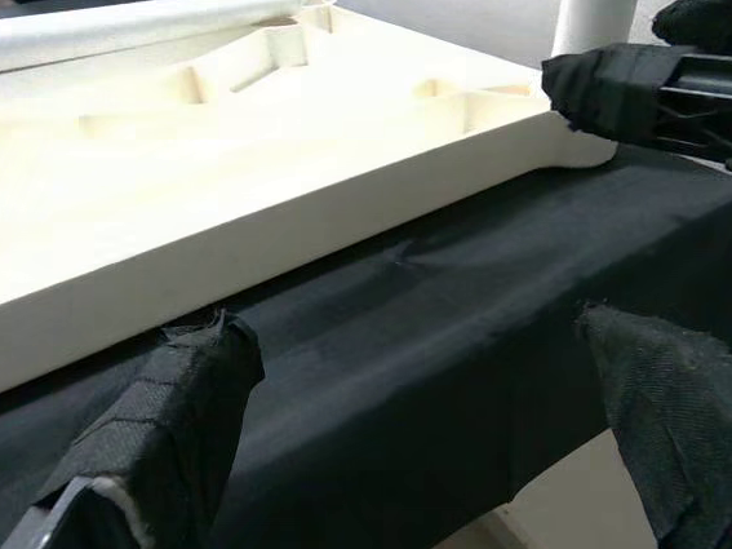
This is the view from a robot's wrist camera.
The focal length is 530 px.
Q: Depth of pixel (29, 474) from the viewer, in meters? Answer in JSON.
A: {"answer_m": 0.172}
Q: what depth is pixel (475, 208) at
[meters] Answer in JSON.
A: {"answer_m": 0.273}
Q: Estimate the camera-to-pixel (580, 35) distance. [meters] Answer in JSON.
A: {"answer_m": 0.279}
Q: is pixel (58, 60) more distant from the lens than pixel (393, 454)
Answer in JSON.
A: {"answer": true}
